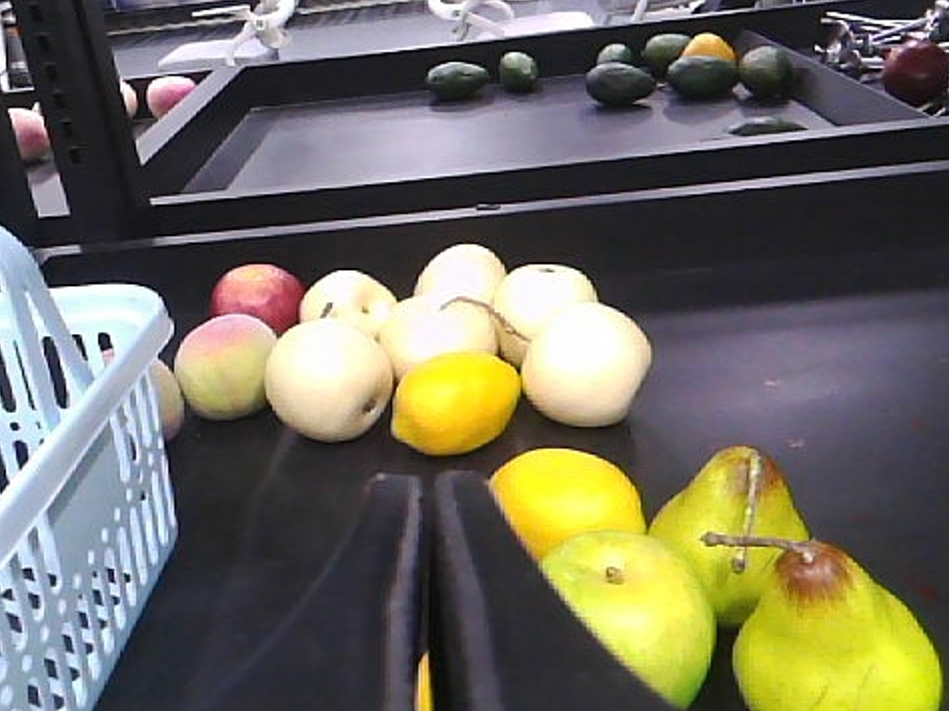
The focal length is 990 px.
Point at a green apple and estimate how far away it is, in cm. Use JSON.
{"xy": [635, 609], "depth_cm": 39.9}
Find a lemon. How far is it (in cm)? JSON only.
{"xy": [565, 497], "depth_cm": 49.3}
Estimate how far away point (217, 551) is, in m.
0.577
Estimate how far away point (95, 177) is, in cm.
89.5
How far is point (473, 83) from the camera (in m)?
1.514
